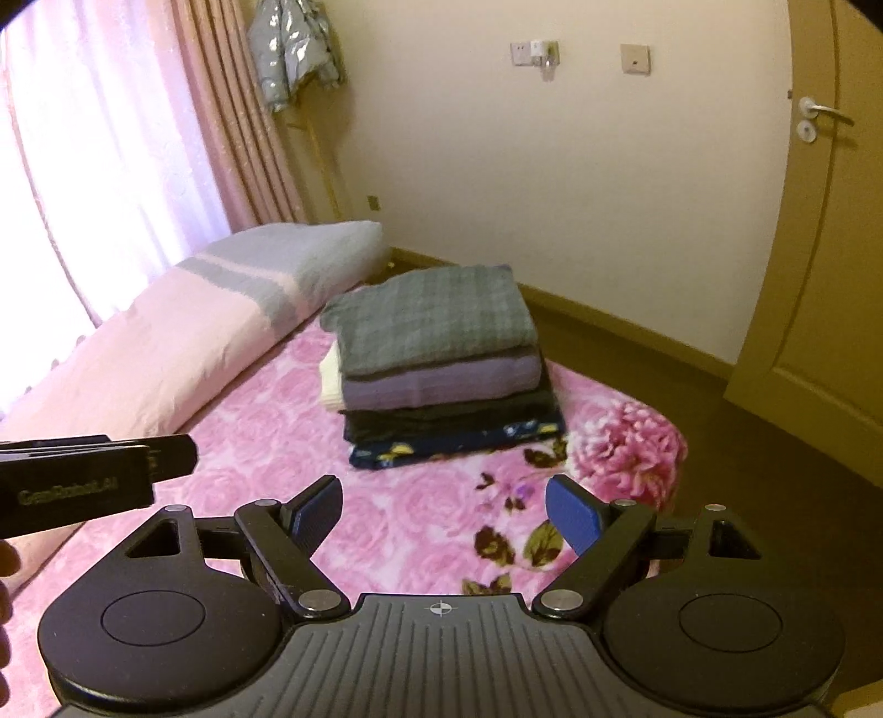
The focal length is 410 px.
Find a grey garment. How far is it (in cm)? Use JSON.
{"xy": [421, 317], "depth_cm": 53.1}
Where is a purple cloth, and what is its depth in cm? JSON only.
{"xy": [501, 375], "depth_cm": 51.0}
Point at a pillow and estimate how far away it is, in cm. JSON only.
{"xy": [160, 357], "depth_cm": 78.2}
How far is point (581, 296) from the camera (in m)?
1.532
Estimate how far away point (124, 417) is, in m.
0.685
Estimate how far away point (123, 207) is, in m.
1.290
